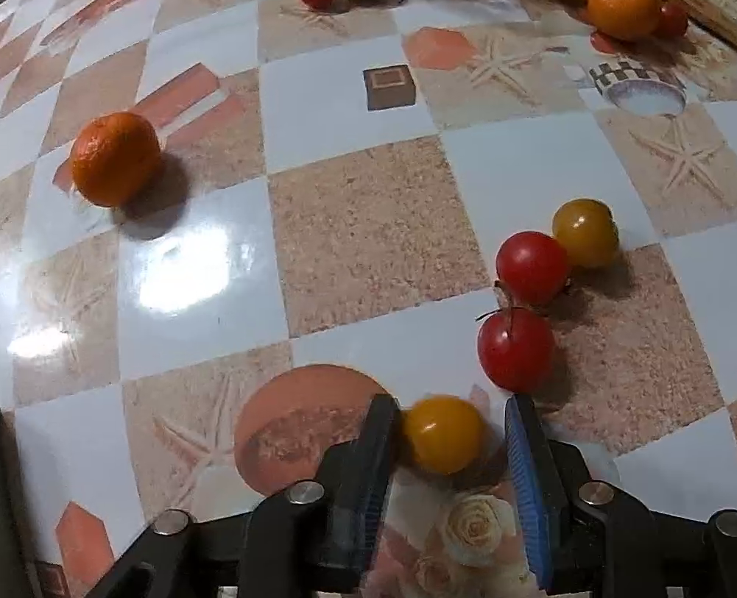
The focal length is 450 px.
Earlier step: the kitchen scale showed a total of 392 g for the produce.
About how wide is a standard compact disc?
A standard compact disc is about 12 centimetres wide.

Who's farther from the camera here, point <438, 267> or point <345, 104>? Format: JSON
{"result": "point <345, 104>"}

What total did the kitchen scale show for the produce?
The kitchen scale showed a total of 392 g.

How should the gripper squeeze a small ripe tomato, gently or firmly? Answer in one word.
Gently

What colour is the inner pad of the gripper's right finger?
The inner pad of the right finger is blue.

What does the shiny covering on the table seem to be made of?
It seems to be made of smooth plastic or vinyl.

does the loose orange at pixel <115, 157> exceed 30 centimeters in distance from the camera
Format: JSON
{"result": false}

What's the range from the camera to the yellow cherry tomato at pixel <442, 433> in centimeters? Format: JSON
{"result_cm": 10.9}

